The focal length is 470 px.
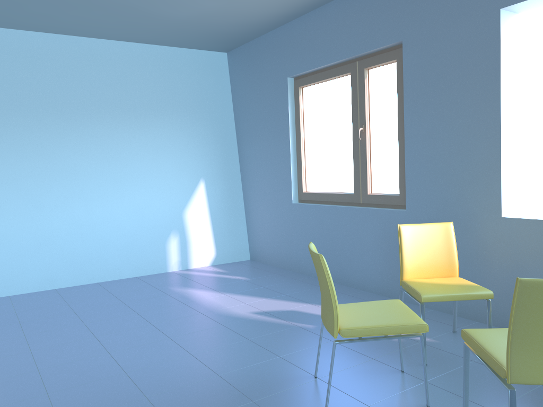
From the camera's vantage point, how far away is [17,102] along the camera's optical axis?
4.43m

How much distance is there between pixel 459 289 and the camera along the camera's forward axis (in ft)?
8.35

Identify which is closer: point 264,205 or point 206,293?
point 206,293

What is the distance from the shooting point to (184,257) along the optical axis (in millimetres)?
5198

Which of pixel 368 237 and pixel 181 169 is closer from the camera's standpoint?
pixel 368 237

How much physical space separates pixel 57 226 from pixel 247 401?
3.15m

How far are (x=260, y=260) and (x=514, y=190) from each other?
3.03 metres

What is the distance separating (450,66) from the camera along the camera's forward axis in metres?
3.15

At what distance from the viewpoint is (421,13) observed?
3.31m

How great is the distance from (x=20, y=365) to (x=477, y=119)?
3.15 metres

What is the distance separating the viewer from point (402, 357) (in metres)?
2.61

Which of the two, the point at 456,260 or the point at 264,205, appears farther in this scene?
the point at 264,205

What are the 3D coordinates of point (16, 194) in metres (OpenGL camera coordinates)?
(-2.36, 0.09, -4.36)

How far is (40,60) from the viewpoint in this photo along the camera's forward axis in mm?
4571

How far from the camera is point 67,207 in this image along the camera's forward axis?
4.58 metres

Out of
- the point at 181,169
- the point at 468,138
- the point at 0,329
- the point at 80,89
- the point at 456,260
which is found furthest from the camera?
the point at 181,169

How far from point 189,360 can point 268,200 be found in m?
2.69

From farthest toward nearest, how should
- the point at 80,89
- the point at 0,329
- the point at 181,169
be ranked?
the point at 181,169 > the point at 80,89 > the point at 0,329

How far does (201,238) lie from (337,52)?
8.22ft

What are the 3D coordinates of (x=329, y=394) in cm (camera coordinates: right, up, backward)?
(25, -83, -204)

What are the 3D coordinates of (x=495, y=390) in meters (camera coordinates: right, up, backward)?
(1.04, -0.87, -2.19)

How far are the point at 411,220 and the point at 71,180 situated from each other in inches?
127

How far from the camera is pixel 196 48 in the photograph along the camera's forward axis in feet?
17.9
